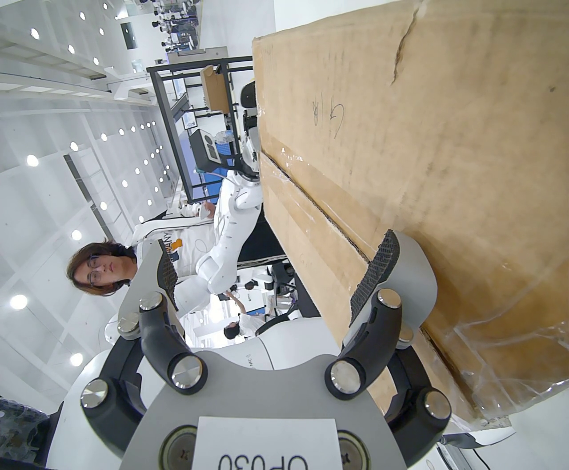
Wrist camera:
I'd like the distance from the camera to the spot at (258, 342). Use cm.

It's roughly 49.1cm from the lens.

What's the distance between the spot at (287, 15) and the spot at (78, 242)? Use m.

Approximately 5.305m.

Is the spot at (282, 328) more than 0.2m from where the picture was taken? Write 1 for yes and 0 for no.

1

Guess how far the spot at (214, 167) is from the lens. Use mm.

Approximately 362mm.

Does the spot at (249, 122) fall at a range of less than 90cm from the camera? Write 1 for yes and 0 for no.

1

